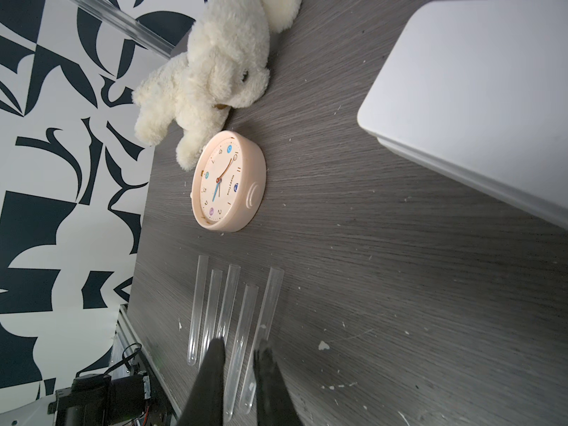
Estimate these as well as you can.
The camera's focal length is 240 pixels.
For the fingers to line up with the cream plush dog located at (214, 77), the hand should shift 40 millimetres left.
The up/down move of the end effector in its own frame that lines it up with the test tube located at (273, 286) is 88 millimetres down.
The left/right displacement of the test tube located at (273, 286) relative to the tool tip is 24 millimetres right.
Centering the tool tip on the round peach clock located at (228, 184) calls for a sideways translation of 27 millimetres left.
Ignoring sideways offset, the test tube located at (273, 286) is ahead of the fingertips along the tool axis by 132 millimetres.
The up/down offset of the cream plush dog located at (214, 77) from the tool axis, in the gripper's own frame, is 97 millimetres up.
